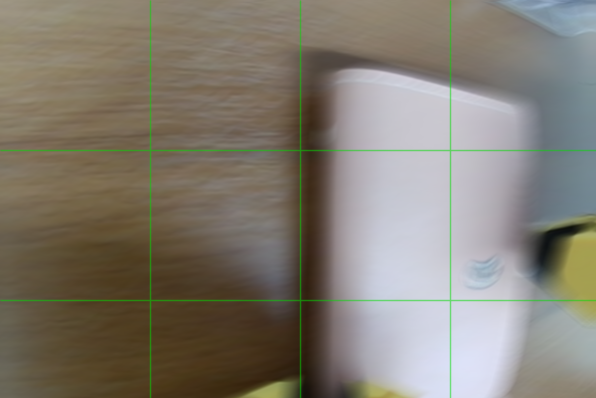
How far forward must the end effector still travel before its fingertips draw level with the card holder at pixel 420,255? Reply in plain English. Measured along the approach axis, the fingertips are short of the card holder at pixel 420,255 by 2 centimetres.
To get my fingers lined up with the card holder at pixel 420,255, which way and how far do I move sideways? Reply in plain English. Measured sideways from the fingers, the position of the card holder at pixel 420,255 is 2 centimetres right.
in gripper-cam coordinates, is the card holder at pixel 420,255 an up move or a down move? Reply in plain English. For the jaws to point directly at the card holder at pixel 420,255, the camera frame direction is up.
